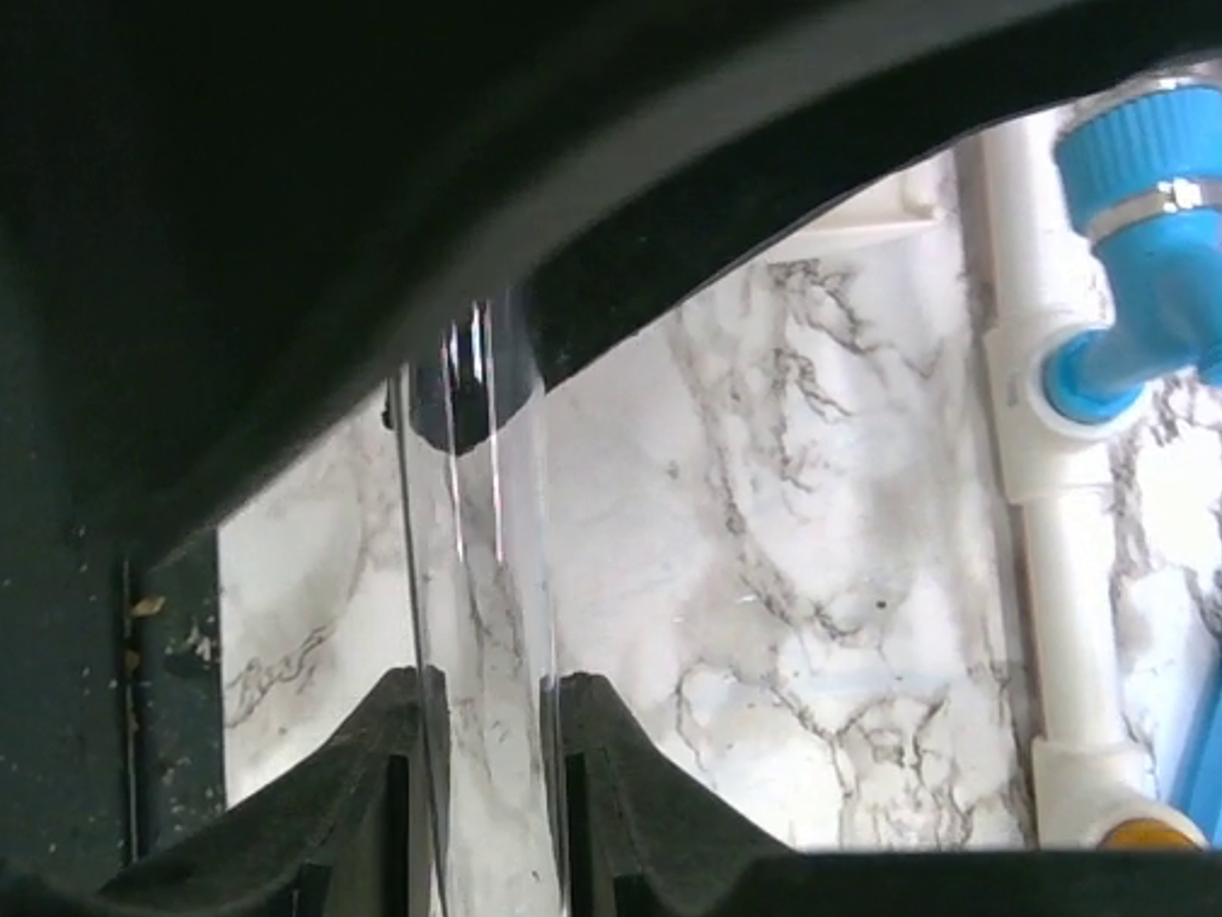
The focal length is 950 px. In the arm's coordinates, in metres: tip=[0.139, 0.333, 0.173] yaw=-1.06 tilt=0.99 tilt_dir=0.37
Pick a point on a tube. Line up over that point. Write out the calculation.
Tube: at (468, 402)
Spot straight below the gripper: (502, 691)
Error right in the image ~ -0.011 m
Error up in the image ~ 0.034 m
Image right, in the arm's axes = (cos(yaw), sin(yaw)) = (cos(-1.06), sin(-1.06)) = (0.489, -0.872)
Image up, in the arm's axes = (-sin(yaw), cos(yaw)) = (0.872, 0.489)
Move = error right * image right + error up * image up = -0.011 * (0.489, -0.872) + 0.034 * (0.872, 0.489) = (0.024, 0.026) m
Goal = tip + move = (0.139, 0.333) + (0.024, 0.026) = (0.163, 0.359) m
Distance to move = sqrt(0.024**2 + 0.026**2) = 0.035 m
Already lined up (within 0.02 m)? 0.035 >= 0.02, so no
